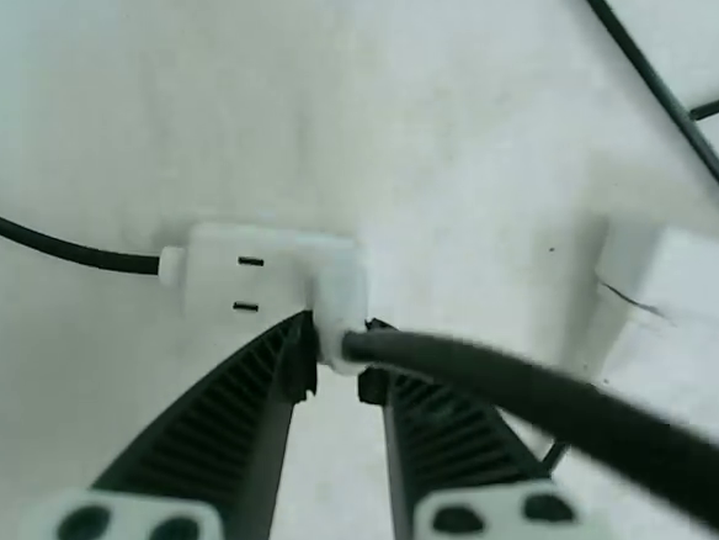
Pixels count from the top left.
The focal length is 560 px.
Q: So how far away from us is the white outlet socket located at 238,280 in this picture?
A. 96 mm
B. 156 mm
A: B. 156 mm
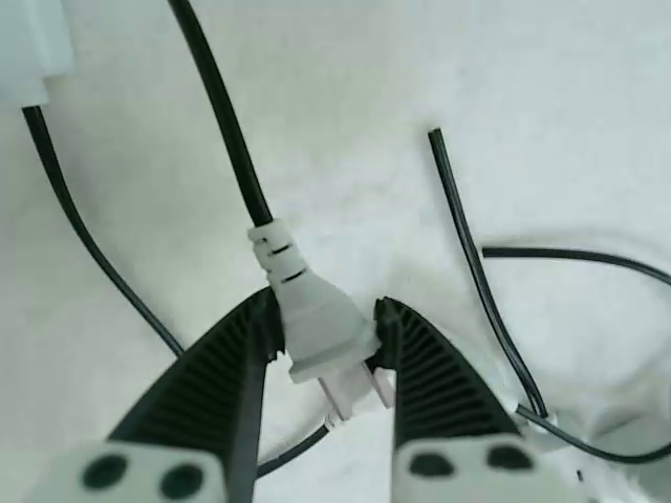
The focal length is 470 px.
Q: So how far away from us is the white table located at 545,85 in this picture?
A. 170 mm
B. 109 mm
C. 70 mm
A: A. 170 mm
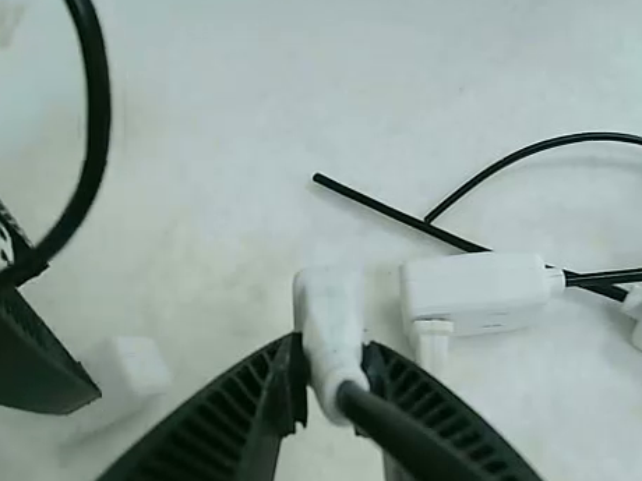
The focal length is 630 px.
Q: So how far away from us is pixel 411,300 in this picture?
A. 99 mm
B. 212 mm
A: B. 212 mm
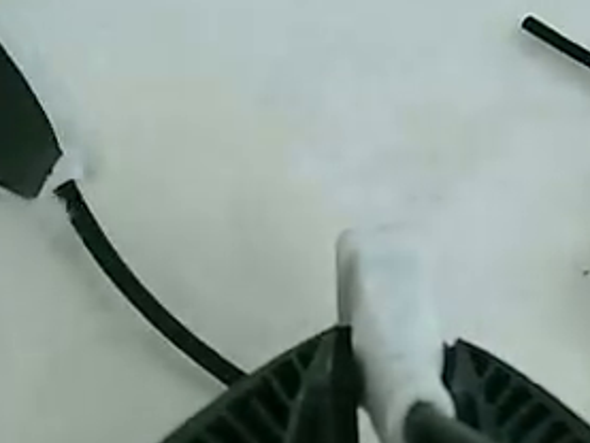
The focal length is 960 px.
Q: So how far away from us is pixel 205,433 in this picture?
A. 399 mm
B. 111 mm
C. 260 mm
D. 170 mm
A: B. 111 mm
